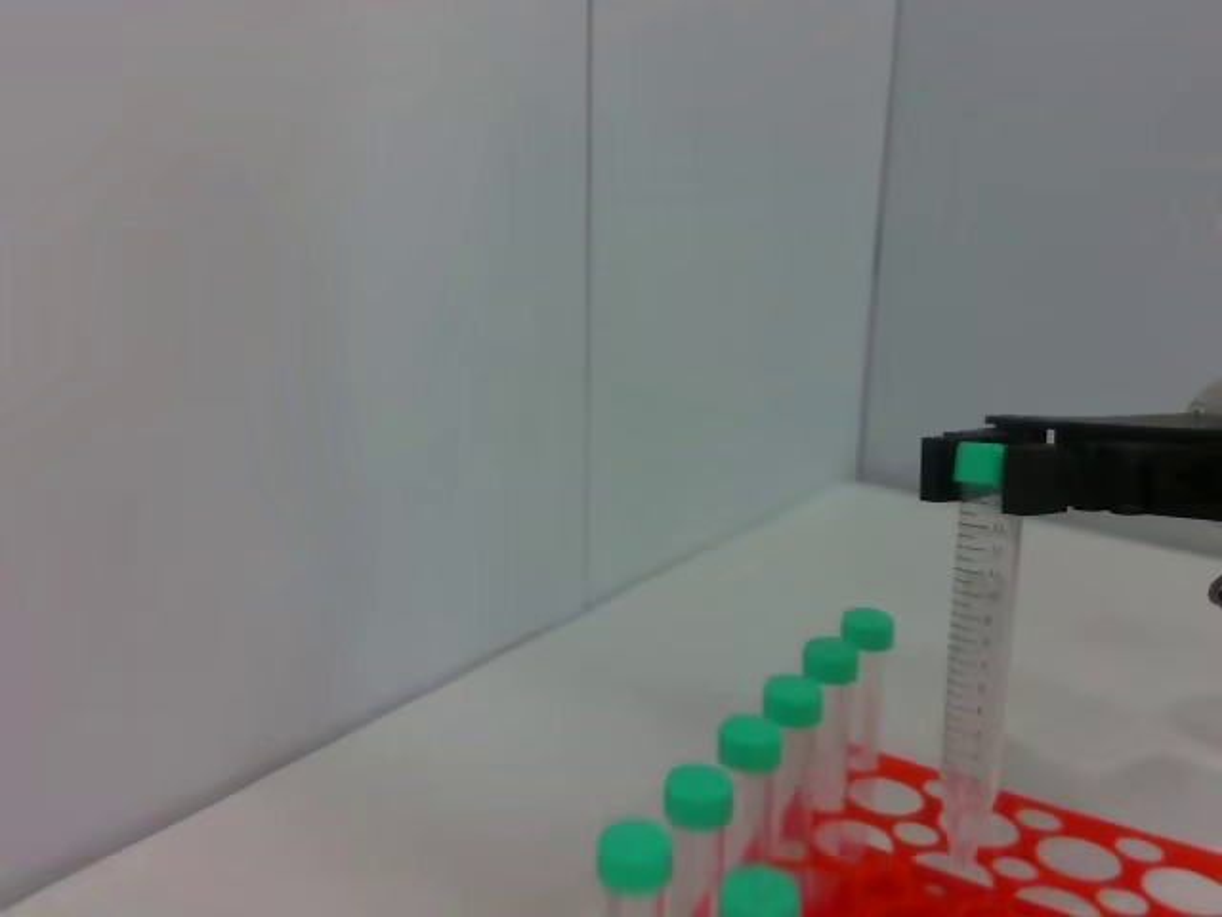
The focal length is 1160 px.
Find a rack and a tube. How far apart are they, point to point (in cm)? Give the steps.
Rack: pixel (1070, 860), depth ≈ 43.4 cm
Tube: pixel (982, 669), depth ≈ 42.0 cm
Difference across the image ≈ 8.1 cm
Depth difference = 43.4 − 42.0 = 1.4 cm
Distance = √(difference across the image² + depth difference²) = √(8.1² + 1.4²) = 8.2 cm
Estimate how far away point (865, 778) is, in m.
0.481
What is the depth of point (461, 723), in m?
0.617
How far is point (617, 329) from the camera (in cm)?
72.6
